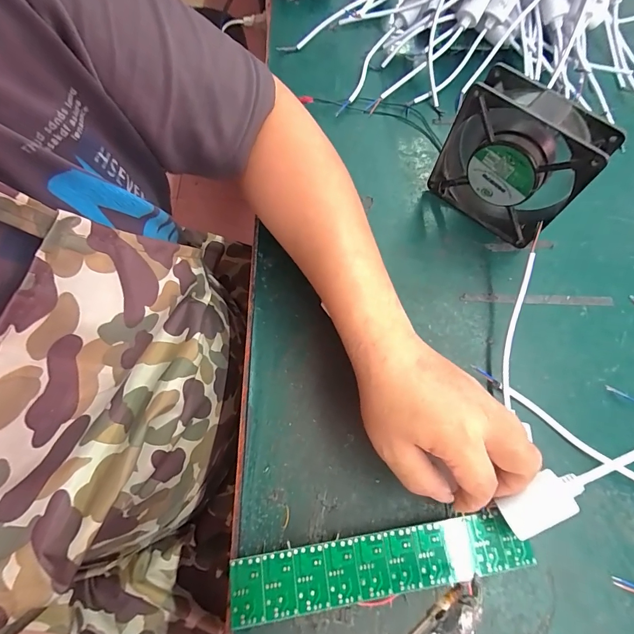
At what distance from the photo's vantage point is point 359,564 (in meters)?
0.250

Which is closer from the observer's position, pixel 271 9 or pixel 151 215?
pixel 151 215

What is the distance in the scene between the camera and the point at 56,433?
218 millimetres

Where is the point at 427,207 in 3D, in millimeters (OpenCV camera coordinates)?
(119, -118, 387)

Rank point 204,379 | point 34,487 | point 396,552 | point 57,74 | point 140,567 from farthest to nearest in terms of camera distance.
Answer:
point 140,567, point 204,379, point 396,552, point 34,487, point 57,74

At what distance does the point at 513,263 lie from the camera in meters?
0.363

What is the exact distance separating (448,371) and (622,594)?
0.671ft

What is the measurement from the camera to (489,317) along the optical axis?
0.340 meters

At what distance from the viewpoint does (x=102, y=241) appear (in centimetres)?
21.4

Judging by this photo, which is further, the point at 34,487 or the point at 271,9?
the point at 271,9

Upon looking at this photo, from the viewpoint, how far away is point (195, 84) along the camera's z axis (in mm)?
227

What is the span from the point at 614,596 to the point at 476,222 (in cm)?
32.3

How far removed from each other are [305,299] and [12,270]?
0.699ft

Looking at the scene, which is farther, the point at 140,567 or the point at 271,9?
the point at 271,9

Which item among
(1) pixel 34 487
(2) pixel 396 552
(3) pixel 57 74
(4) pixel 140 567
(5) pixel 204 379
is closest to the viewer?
(3) pixel 57 74

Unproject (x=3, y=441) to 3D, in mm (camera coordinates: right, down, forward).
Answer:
(-155, 61, 189)

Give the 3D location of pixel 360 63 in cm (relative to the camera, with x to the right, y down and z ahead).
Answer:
(5.7, -33.4, 47.2)

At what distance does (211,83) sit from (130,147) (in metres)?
0.065

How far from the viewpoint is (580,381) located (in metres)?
0.318

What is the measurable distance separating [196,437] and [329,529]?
136mm

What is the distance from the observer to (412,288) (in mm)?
350

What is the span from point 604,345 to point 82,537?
0.438m

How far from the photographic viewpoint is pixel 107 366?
0.234 meters
